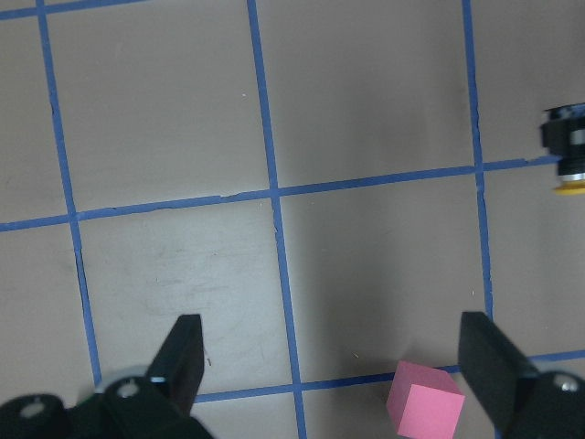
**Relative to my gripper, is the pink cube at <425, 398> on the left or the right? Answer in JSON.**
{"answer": "right"}

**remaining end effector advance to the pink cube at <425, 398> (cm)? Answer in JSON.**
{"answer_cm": 25.9}

